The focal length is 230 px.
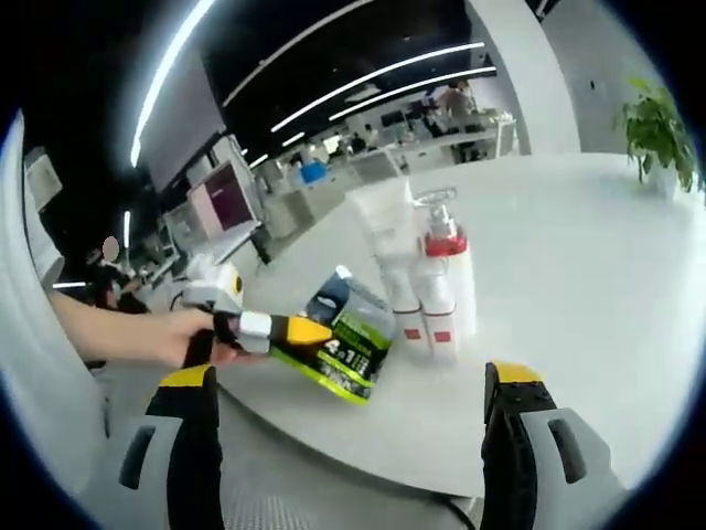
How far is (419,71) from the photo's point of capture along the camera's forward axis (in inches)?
118.20

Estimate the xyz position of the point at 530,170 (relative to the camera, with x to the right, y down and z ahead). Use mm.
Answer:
(636, -337, 592)

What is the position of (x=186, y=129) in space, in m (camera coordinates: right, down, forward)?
(-0.510, -0.429, 0.510)

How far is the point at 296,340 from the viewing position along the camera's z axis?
22.9 cm

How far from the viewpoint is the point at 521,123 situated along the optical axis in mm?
1701

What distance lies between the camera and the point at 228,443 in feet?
0.70

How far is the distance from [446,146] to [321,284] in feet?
7.84

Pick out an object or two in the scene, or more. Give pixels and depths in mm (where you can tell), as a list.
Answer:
- white table [574, 265]
- green sachet [351, 331]: 264 mm

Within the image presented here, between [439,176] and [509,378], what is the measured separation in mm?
988

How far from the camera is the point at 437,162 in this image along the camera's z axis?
7.056 feet

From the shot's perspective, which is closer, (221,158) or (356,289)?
(356,289)

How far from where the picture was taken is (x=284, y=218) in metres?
3.69

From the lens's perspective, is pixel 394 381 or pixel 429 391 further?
pixel 394 381

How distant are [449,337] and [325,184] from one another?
2.88m

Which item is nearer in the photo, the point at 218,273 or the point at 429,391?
the point at 429,391

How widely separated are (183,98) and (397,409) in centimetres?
90.9

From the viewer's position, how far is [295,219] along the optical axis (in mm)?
3666

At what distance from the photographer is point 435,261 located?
0.19 m
